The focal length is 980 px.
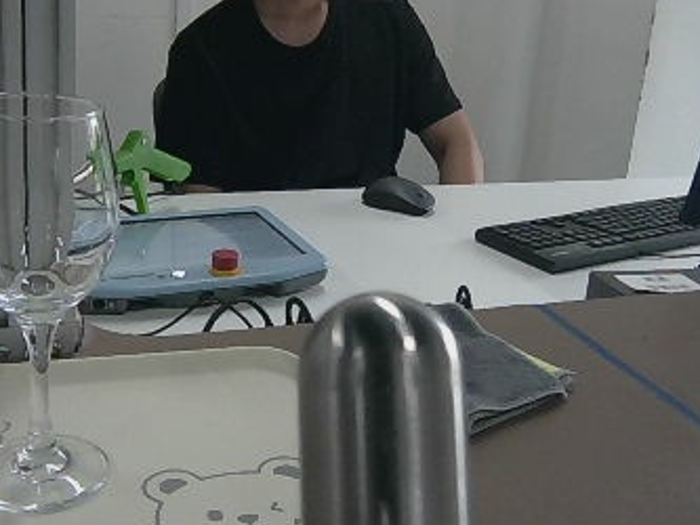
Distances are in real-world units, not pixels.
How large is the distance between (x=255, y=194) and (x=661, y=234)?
0.568 meters

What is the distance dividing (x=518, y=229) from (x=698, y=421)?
66.0cm

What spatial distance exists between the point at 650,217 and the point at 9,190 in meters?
1.133

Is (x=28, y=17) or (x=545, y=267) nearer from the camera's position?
(x=28, y=17)

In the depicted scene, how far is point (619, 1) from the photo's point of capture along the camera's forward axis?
7.647ft

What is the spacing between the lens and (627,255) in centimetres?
127.3

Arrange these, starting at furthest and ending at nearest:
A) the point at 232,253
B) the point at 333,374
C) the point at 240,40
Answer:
the point at 240,40 > the point at 232,253 > the point at 333,374

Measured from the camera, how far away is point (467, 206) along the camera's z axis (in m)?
1.448

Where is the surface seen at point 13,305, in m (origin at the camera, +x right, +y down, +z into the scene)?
(-0.157, 0.020, 0.453)

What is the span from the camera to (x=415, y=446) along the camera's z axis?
11.6 cm

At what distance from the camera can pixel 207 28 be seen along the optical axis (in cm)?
156.3

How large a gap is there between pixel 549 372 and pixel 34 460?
33.4 cm

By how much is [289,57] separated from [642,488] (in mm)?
1124

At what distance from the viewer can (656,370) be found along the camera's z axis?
27.77 inches

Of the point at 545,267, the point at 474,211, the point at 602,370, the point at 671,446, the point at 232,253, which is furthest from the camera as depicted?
the point at 474,211

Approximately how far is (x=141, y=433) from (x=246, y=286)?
460 mm

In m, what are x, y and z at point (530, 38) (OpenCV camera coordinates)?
(0.479, -0.595, 2.586)

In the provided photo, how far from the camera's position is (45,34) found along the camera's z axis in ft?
1.850

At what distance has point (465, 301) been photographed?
854 millimetres

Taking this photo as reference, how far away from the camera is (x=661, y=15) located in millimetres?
2260

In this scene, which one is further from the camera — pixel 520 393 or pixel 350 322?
pixel 520 393

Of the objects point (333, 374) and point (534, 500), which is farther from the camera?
point (534, 500)

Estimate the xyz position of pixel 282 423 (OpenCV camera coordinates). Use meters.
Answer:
(-0.040, 0.095, 0.584)
